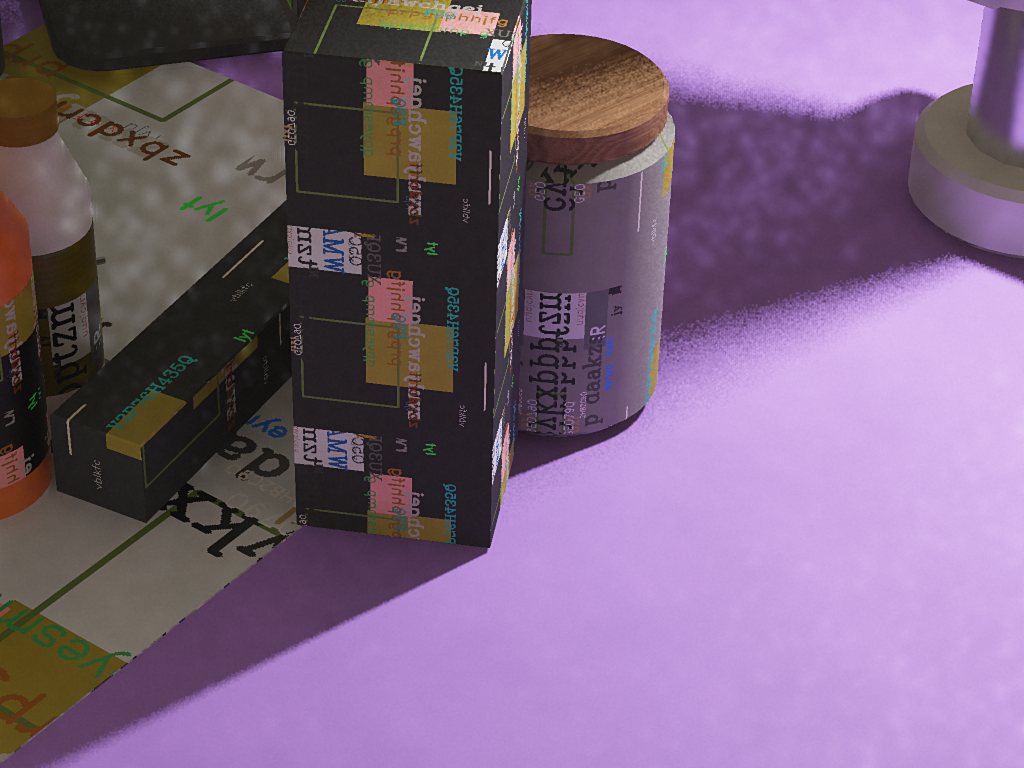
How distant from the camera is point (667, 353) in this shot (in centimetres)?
111.8

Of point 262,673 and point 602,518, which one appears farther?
point 602,518

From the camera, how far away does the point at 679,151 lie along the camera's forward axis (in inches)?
49.20

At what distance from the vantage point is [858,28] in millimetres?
1351

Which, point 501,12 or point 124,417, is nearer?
point 501,12

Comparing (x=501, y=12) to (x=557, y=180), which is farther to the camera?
(x=557, y=180)

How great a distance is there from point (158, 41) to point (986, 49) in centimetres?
40.8

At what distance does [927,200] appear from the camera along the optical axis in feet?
3.93

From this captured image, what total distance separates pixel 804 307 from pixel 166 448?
0.980ft

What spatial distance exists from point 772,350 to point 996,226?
0.13 meters

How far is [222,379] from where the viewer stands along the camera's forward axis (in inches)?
40.90

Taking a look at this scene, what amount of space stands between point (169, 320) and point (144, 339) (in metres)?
0.02

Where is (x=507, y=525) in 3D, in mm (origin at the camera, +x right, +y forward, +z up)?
(-2, 1023, -55)

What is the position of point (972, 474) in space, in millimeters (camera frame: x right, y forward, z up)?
(185, 1056, -36)

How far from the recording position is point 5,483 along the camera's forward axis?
39.70 inches

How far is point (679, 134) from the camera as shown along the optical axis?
126.2cm

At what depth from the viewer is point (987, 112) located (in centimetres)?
117.7
